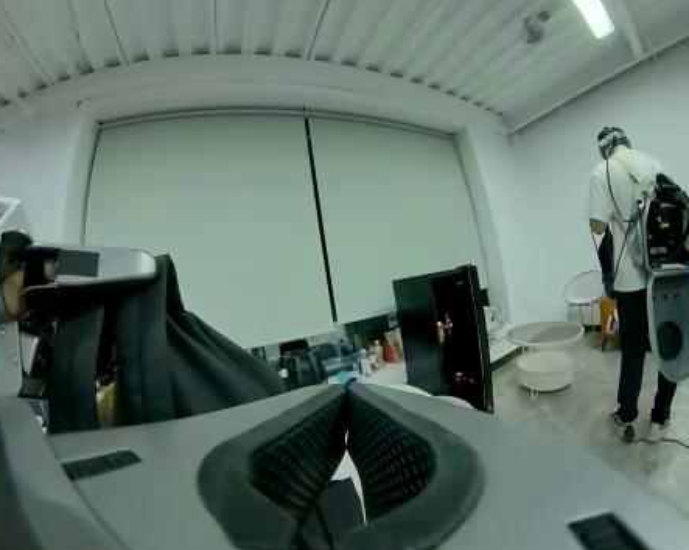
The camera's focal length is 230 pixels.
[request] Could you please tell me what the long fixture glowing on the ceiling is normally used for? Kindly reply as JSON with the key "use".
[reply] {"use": "lighting the room"}
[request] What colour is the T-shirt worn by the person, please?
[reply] The T-shirt is white.
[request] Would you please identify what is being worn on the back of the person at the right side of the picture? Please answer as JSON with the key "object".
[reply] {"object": "backpack"}
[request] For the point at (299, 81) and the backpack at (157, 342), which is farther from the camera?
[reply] point at (299, 81)
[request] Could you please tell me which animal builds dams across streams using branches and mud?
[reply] The beaver
